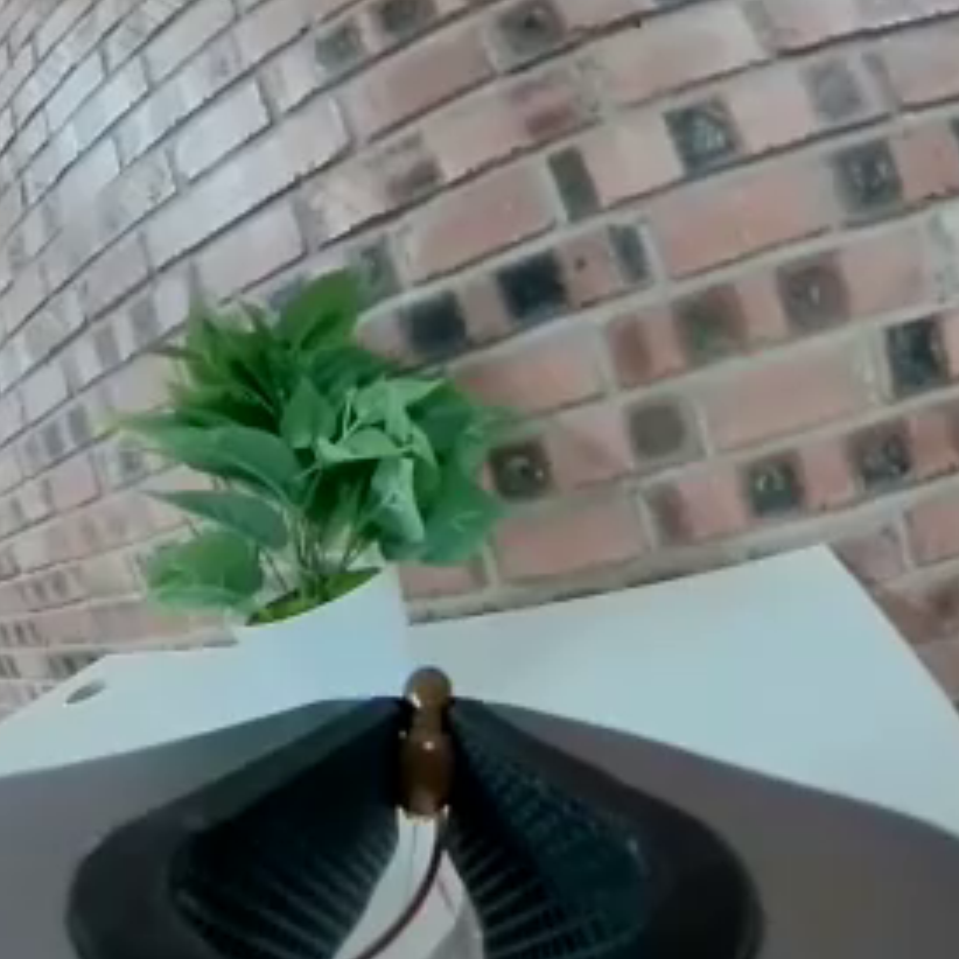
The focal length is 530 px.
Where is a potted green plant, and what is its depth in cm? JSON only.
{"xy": [344, 460], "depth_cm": 26.4}
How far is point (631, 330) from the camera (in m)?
0.342
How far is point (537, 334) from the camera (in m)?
0.365
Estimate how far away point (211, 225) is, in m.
0.444
